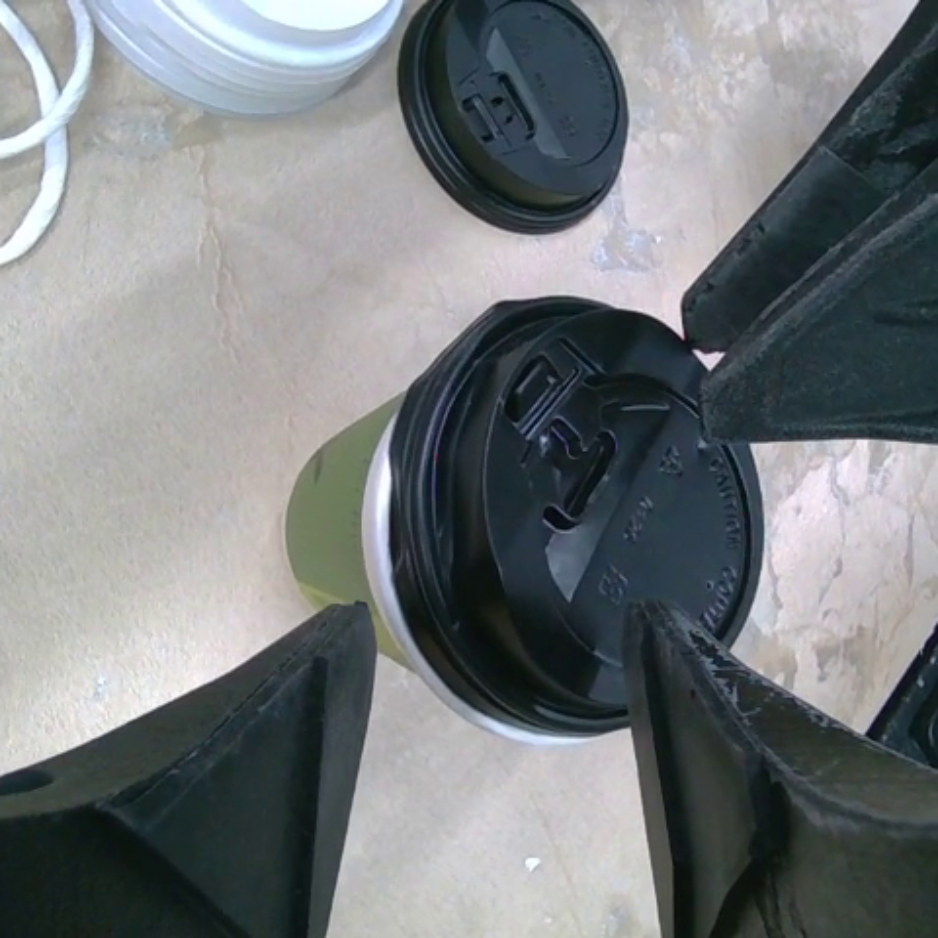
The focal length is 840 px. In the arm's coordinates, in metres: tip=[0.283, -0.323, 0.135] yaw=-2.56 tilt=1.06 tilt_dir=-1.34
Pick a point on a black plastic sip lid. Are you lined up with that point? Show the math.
Black plastic sip lid: at (577, 512)
Going straight down, the gripper lands at: (500, 618)
Gap right in the image ≈ 0.019 m
Gap up in the image ≈ 0.020 m
Image right, in the arm's axes = (cos(yaw), sin(yaw)) = (cos(-2.56), sin(-2.56)) = (-0.836, -0.549)
Image up, in the arm's axes = (-sin(yaw), cos(yaw)) = (0.549, -0.836)
Move = gap right × image right + gap up × image up = 0.019 × (-0.836, -0.549) + 0.020 × (0.549, -0.836) = (-0.005, -0.027) m
Target = tip + move = (0.283, -0.323) + (-0.005, -0.027) = (0.278, -0.350) m
Length of the move = √((-0.005)² + (-0.027)²) = 0.027 m
Lined up (within 0.02 m)? 0.027 ≥ 0.02, so no
